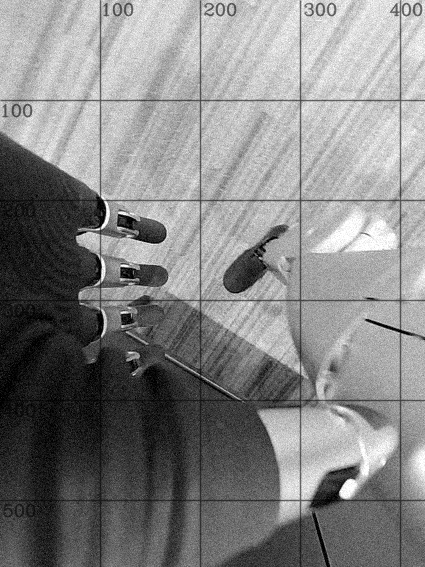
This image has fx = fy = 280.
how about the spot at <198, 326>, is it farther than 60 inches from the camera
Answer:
no
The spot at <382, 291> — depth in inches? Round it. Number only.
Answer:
5
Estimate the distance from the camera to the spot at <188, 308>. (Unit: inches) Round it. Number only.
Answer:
25
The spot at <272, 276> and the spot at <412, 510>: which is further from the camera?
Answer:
spot at <272, 276>
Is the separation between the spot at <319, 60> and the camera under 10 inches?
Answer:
no
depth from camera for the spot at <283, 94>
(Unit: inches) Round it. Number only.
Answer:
20
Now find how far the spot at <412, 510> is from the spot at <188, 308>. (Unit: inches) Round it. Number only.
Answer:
23
